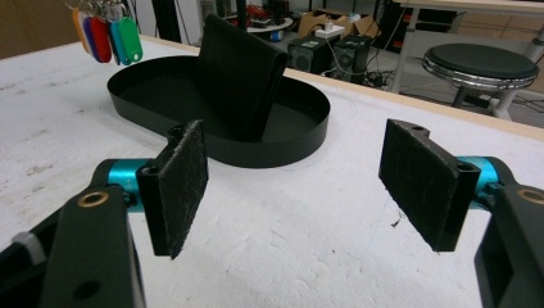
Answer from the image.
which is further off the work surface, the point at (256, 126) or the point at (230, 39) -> the point at (230, 39)
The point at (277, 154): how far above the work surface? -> 0.017 m
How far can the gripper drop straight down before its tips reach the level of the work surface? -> 0.097 m
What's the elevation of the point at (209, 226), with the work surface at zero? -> 0.000 m
